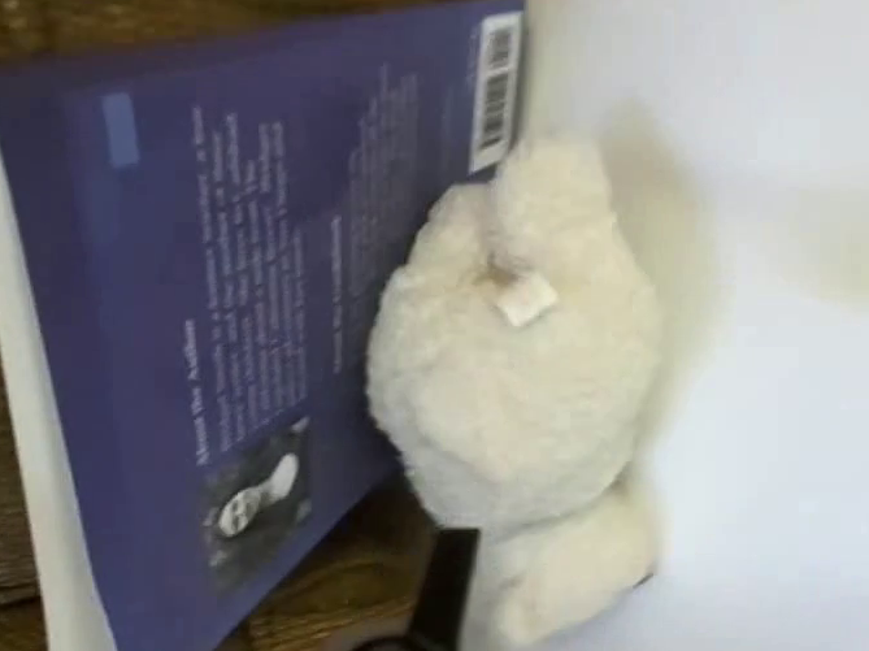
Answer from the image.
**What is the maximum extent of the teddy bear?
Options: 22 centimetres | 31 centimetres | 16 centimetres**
16 centimetres

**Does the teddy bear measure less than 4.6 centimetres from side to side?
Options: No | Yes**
No

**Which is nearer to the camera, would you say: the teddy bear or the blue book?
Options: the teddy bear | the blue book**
the blue book

